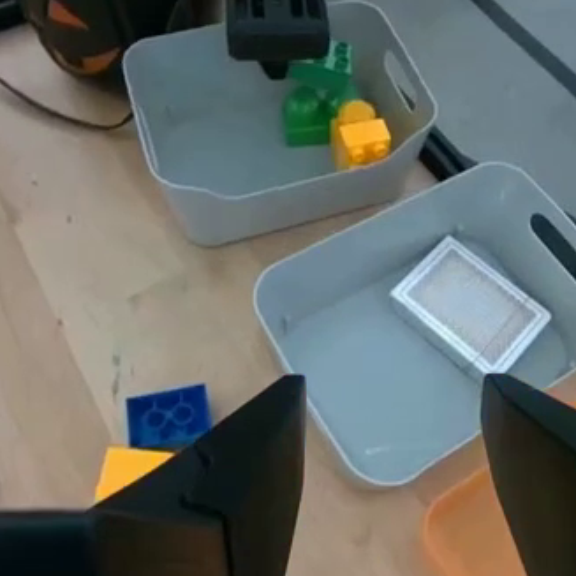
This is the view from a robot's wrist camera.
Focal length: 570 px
Operator: Sliding the blue block near 168,416 straight sideways in the image until it meets the yellow block near 360,140, which direction would it travel: left or right?
Robot: Right.
Operator: If the yellow block near 360,140 should be pushed toward the blue block near 168,416, do the fingers go on its left or right side in the camera image?
Robot: Right.
